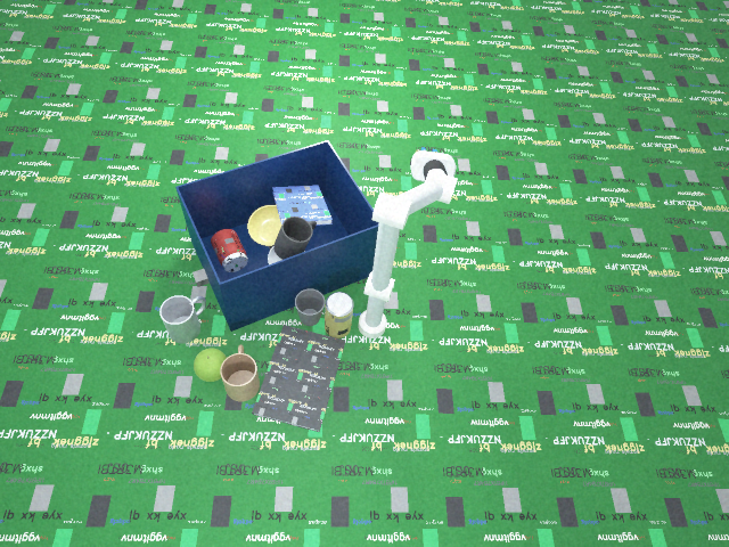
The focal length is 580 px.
Prompt: Which is at a greater distance from the camera, point 277,150 or the book at pixel 302,204?
Response: point 277,150

Prompt: Between the bowl at pixel 264,225 and the mug at pixel 295,231, what's the distance? Give it in feet.
Response: 0.4

Prompt: What's the depth of the mug at pixel 295,231 in this frame? Give it in feet.
Response: 4.5

Prompt: Compute the depth of the bowl at pixel 264,225 in camera coordinates. Give it in feet.
Response: 4.8

